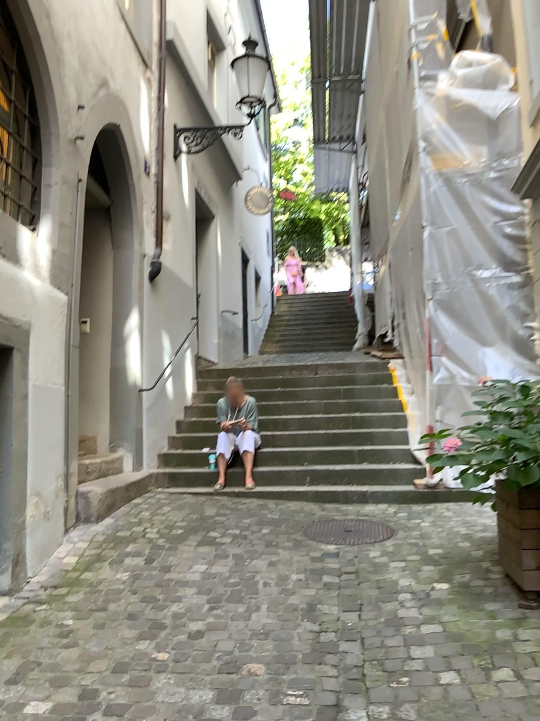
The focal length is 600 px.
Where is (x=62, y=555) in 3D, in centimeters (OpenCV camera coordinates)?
(-137, 128, 395)

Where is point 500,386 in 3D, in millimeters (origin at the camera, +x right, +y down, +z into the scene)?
(1177, 141, 3092)

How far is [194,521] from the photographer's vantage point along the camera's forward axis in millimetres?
4617

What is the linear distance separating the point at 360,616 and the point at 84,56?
13.3 feet

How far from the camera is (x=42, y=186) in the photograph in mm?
4160

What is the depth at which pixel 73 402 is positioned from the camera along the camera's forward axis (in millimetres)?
4527

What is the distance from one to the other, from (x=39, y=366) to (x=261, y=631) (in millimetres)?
2146

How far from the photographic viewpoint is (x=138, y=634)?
2846 mm

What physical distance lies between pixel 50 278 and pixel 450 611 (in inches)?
125

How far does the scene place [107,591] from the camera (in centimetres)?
336

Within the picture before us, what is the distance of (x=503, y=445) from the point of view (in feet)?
8.82

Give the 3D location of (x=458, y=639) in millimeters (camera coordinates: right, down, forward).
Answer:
(813, 1218, 2617)

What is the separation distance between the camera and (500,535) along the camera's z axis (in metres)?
3.13

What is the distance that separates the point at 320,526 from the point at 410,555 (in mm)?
893

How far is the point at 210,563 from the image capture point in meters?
3.75

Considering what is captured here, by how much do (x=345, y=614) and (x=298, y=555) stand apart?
94 cm

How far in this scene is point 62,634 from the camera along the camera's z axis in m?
2.90

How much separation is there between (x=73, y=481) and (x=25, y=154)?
2.34 m
